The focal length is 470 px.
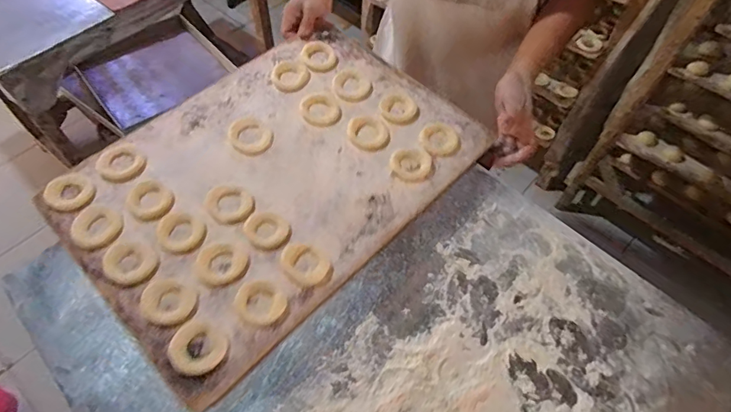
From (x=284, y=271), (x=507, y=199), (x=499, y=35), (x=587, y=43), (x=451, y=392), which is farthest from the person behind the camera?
(x=587, y=43)

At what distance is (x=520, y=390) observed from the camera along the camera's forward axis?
0.57m

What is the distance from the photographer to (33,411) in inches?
54.19

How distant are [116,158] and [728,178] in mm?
1646

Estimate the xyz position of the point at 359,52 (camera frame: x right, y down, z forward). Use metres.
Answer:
(-0.012, -0.286, 0.876)

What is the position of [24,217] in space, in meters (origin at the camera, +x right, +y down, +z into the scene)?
(-1.313, 0.045, 1.762)

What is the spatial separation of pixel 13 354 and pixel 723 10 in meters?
2.25

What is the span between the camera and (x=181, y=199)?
0.69 meters

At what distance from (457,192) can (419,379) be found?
288 mm

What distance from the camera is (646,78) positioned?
1278 millimetres

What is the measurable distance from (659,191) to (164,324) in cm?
162.3

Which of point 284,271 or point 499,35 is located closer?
point 284,271

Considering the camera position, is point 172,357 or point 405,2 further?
point 405,2

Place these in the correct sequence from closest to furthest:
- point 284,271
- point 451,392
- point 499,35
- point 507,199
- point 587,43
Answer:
point 451,392 < point 284,271 < point 507,199 < point 499,35 < point 587,43

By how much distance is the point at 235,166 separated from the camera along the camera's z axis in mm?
722

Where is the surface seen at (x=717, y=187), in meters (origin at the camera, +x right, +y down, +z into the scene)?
(1.073, -0.058, 1.485)

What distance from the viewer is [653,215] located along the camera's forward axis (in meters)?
1.67

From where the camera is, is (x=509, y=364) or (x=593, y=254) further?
(x=593, y=254)

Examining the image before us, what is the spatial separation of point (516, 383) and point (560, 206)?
145.3 cm

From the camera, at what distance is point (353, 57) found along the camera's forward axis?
2.839ft

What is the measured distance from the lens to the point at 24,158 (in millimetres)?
1875

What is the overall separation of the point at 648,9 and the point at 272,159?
1.09 meters

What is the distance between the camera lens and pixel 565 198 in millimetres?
1847
